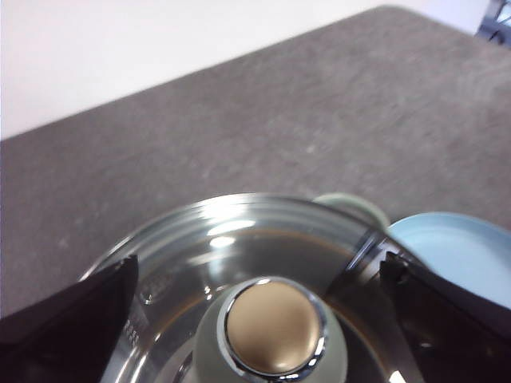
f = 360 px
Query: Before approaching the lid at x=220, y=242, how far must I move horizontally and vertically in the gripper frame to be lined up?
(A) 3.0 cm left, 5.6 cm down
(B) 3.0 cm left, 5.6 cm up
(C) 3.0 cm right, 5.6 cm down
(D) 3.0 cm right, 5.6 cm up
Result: A
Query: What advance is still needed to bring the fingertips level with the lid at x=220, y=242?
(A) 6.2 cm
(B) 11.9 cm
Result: B
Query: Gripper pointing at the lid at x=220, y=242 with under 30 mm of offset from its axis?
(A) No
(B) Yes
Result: A
